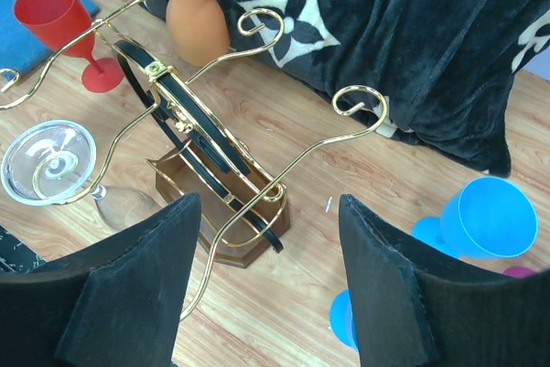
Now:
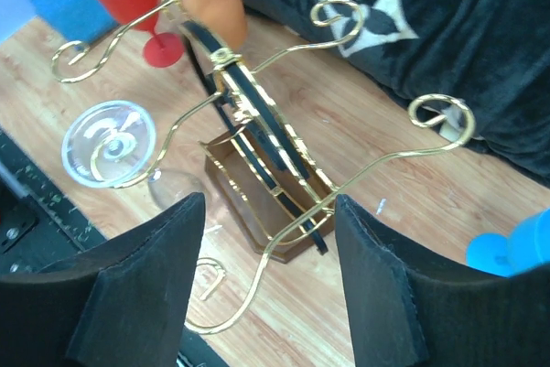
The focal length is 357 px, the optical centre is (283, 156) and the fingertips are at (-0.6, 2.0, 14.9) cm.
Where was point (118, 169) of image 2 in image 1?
[61, 186]
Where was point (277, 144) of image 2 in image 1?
[218, 147]
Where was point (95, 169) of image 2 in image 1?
[37, 188]
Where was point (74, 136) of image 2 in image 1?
[13, 158]
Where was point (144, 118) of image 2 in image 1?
[82, 133]
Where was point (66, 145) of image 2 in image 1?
[5, 167]
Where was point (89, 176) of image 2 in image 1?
[31, 195]
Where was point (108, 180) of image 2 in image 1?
[51, 197]
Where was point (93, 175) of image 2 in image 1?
[36, 194]
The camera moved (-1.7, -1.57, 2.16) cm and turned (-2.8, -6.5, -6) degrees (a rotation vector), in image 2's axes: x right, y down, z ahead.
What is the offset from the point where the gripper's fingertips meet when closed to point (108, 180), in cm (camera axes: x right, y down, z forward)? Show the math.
In image 1: (51, 197)
Lens distortion: small
With the camera's turn undone = (51, 197) rotated by (2.8, 6.5, 6) degrees = (103, 157)
Disparity in y = 157 − 180 = -23 px
Pixels from centre = 157 − 156 = 1 px
Depth = (focal length × move down − pixels from centre × move ahead) / disparity = (357 × (-1.57) − 1 × 2.16) / (-23) = (-560.49 − 2.16) / (-23) = -562.65 / (-23) = 24.5 cm
Right of the camera ≈ -12.1 cm
Down from the camera ≈ 1.7 cm
Offset = (right, down, depth) − fingertips = (-12.1, 1.7, 24.5) − (-0.6, 2.0, 14.9) = (-11.5, -0.3, 9.6) cm
Is that point where the fingertips would close? no
